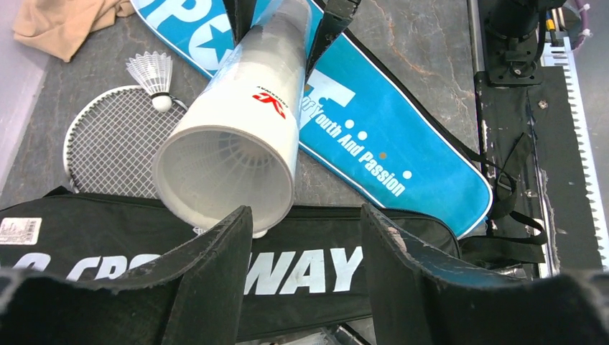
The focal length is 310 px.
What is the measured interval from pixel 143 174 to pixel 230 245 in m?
0.404

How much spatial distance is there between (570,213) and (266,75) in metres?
0.403

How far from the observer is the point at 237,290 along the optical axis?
113mm

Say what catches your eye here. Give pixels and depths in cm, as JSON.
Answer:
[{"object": "racket", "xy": [108, 144], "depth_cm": 47.1}]

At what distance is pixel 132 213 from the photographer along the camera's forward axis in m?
0.398

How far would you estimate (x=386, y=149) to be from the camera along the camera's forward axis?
1.292ft

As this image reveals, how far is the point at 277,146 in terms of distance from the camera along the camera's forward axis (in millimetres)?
137

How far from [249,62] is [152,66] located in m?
0.325

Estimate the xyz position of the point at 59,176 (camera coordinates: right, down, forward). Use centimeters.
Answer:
(-38.4, 0.4, 47.2)

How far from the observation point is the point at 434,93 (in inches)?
17.37

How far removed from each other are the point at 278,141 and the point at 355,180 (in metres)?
0.267

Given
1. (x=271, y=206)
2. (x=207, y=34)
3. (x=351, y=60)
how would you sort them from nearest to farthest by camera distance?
1. (x=271, y=206)
2. (x=351, y=60)
3. (x=207, y=34)

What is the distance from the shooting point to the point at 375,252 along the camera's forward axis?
111 mm

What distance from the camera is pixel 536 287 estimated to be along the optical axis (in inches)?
1.49

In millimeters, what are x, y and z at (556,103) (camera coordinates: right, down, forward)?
(331, -94, 413)

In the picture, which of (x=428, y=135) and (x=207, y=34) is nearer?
(x=428, y=135)

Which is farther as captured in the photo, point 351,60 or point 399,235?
point 351,60

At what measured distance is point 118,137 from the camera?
47.2 centimetres
